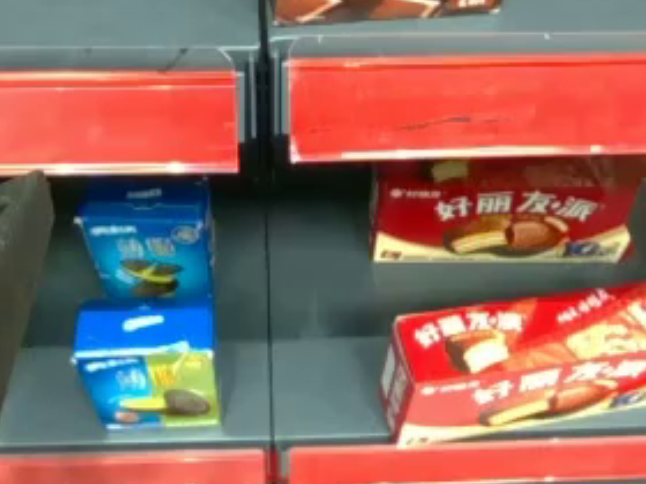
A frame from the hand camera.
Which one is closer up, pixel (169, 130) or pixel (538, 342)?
Pixel (169, 130) is nearer.

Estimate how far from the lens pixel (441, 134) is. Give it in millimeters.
It's about 303 millimetres away.

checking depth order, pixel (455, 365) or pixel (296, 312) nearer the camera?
The nearer one is pixel (455, 365).

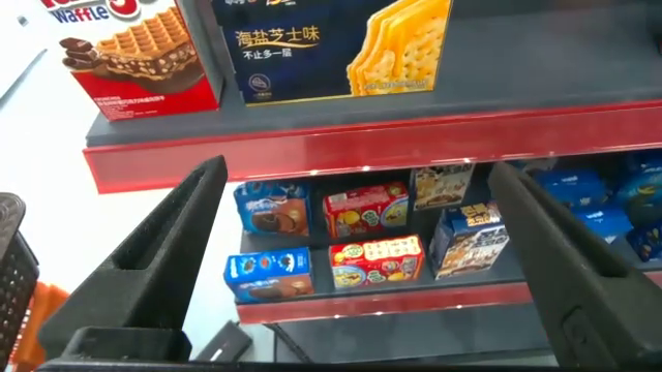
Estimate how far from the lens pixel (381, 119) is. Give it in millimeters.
It's about 266 millimetres away.

